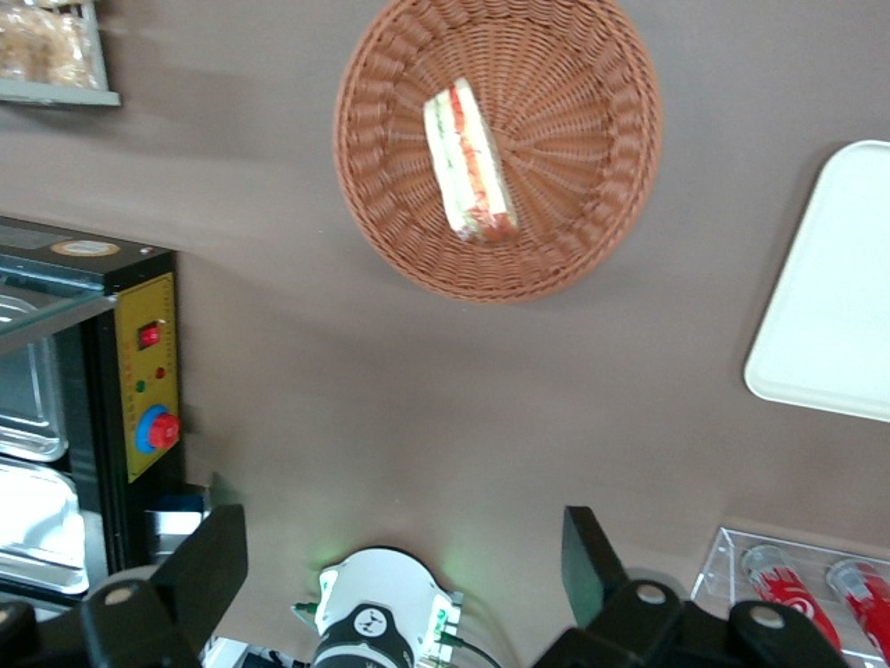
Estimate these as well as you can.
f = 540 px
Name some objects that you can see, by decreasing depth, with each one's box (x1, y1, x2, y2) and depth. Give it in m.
- red soda can: [741, 546, 841, 651], 0.601 m
- white tray: [745, 141, 890, 422], 0.558 m
- black yellow oven: [0, 217, 184, 607], 0.537 m
- packaged bread: [0, 4, 97, 88], 0.507 m
- brown wicker basket: [335, 0, 661, 302], 0.499 m
- white tray: [0, 0, 121, 106], 0.486 m
- packaged bread: [424, 78, 519, 242], 0.437 m

